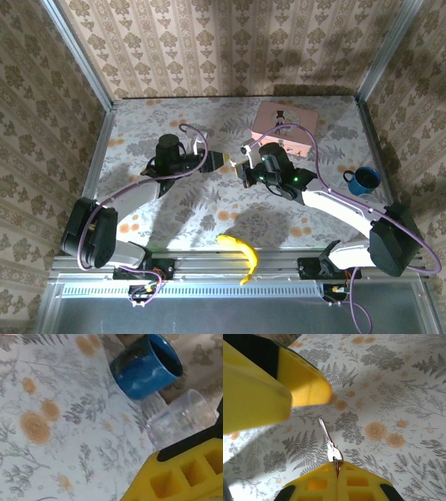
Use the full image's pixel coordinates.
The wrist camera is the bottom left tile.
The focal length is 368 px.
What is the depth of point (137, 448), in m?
0.540
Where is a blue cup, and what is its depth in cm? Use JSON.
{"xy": [145, 367], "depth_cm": 55.8}
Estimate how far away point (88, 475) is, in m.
0.425
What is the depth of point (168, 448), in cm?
15.1
